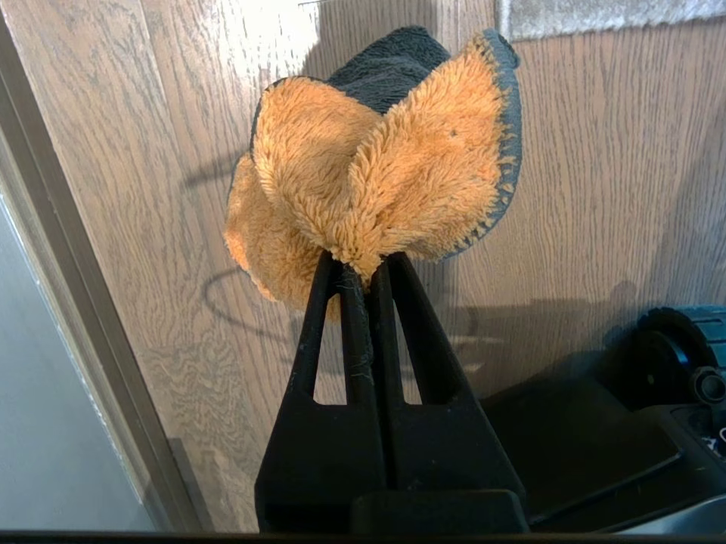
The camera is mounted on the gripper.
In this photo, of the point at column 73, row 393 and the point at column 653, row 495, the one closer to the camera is the point at column 653, row 495.
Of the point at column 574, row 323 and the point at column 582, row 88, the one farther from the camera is the point at column 574, row 323.
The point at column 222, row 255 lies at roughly 50.0 centimetres from the camera.
